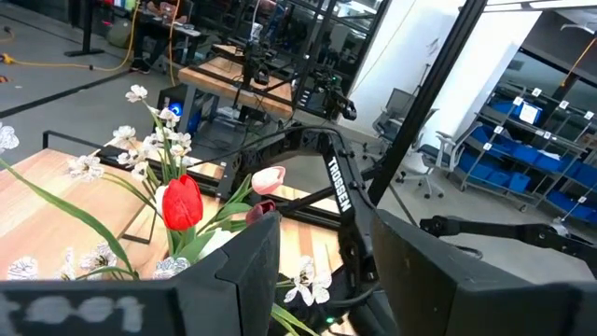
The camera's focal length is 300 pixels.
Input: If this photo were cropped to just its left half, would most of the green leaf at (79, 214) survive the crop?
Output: yes
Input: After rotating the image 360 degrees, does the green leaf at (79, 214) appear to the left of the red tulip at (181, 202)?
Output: yes
